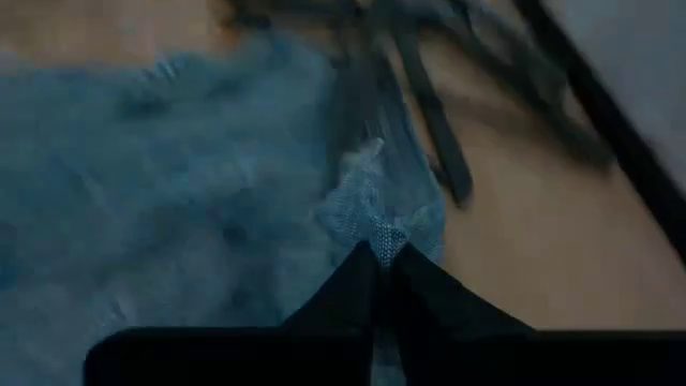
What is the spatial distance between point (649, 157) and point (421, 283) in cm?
36.5

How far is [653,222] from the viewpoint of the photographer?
29.8cm

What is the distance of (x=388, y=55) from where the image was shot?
1.206 feet

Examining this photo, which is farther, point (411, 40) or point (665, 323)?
point (411, 40)

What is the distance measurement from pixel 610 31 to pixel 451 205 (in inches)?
10.62

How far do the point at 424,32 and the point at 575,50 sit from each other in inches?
6.53

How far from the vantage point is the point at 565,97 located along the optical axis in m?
0.357

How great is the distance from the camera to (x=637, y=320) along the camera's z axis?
10.42 inches

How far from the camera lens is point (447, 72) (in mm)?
370

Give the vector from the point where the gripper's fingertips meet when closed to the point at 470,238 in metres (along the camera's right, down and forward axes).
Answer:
(0.096, 0.019, 0.188)

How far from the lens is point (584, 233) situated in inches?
11.62

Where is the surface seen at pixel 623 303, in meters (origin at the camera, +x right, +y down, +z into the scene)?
(0.218, 0.085, 0.270)

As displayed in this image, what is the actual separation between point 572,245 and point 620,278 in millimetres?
41

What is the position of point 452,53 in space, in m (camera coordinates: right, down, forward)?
(0.118, -0.157, 0.383)

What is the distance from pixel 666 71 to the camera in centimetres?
33.9

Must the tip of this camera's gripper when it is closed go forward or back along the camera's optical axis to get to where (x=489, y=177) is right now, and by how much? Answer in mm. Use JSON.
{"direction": "forward", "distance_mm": 211}

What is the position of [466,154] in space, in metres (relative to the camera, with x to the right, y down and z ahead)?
(0.115, -0.038, 0.330)

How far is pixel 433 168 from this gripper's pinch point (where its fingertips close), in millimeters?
226

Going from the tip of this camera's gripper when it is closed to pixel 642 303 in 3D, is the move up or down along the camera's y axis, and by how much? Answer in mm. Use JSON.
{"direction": "down", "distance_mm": 67}

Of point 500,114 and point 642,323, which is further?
point 500,114

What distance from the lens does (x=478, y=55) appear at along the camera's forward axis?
379mm

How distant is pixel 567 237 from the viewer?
0.295 m

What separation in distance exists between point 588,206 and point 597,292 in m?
0.075

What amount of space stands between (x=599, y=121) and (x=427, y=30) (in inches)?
8.00
